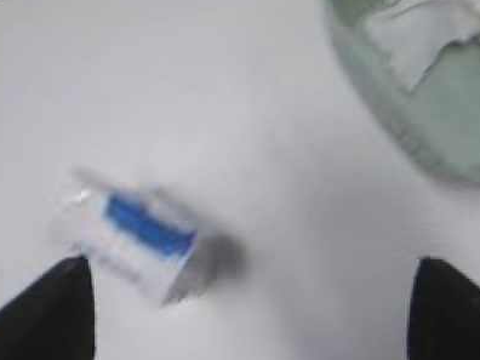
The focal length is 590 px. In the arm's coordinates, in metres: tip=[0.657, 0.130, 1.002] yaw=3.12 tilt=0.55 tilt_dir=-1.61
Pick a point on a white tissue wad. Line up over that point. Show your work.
White tissue wad: at (434, 11)
Where the gripper would land: (238, 275)
Gap right in the image ≈ 0.122 m
Gap up in the image ≈ 0.165 m
Image right, in the arm's axes = (cos(yaw), sin(yaw)) = (cos(3.12), sin(3.12)) = (-1.000, 0.022)
Image up, in the arm's axes = (-sin(yaw), cos(yaw)) = (-0.022, -1.000)
Move = gap right · image right + gap up · image up = 0.122 · (-1.000, 0.022) + 0.165 · (-0.022, -1.000) = (-0.126, -0.162) m
Goal = tip + move = (0.657, 0.130) + (-0.126, -0.162) = (0.531, -0.032) m
Length of the move = √((-0.126)² + (-0.162)²) = 0.205 m
Lined up to begin with (within 0.02 m)? 0.205 ≥ 0.02, so no
